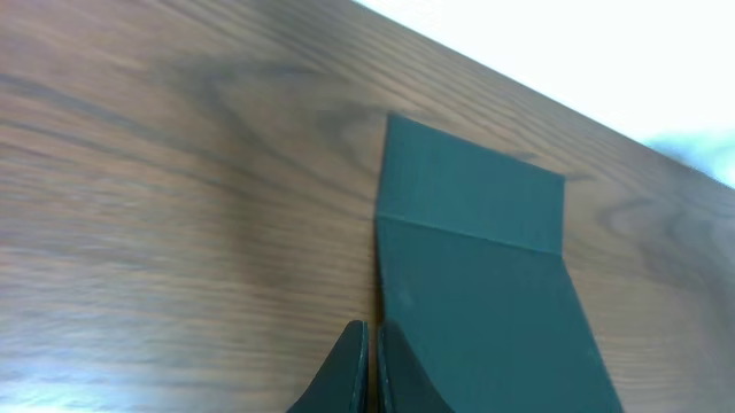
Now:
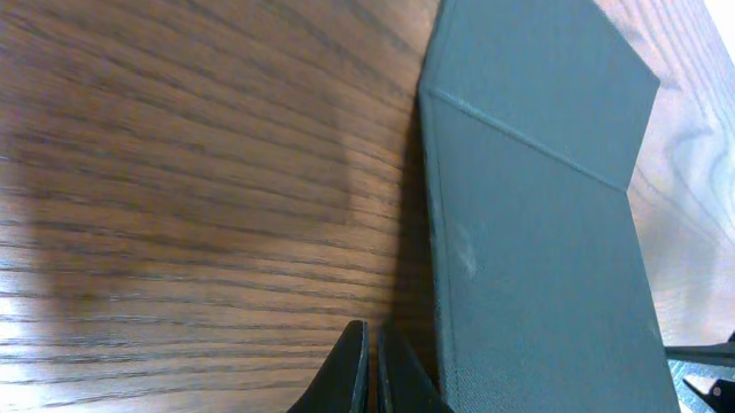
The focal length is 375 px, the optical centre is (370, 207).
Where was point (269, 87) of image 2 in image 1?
[297, 226]
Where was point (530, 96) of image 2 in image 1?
[445, 207]
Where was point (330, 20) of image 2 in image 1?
[321, 194]
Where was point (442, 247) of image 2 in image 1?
[385, 290]
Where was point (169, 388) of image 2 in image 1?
[258, 368]
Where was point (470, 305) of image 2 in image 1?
[402, 319]
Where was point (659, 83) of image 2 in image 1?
[565, 179]
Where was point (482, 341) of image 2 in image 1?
[410, 337]
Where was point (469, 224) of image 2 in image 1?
[403, 279]
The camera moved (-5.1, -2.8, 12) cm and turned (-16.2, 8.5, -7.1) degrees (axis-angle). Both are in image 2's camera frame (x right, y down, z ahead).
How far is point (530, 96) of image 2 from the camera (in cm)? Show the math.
Same point in image 1: (445, 207)
Lens distortion: small
With the camera's turn undone = (445, 207) rotated by (16.2, -8.5, 7.1) degrees = (396, 105)
Parallax in x = 396 - 530 = -134 px
Pixels from centre = 396 - 370 = 26 px
Depth = (focal length × move right - pixels from centre × move ahead) / parallax = (375 × (-5.1) - 26 × 12) / (-134) = (-1912.5 - 312) / (-134) = -2224.5 / (-134) = 16.6 cm
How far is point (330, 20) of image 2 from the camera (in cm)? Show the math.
Same point in image 1: (321, 194)
Lens distortion: small
With the camera's turn undone = (321, 194) rotated by (16.2, -8.5, 7.1) degrees = (267, 71)
Parallax in x = 267 - 330 = -63 px
Pixels from centre = 267 - 370 = -103 px
Depth = (focal length × move right - pixels from centre × move ahead) / parallax = (375 × (-5.1) - (-103) × 12) / (-63) = (-1912.5 - (-1236)) / (-63) = -676.5 / (-63) = 10.7 cm
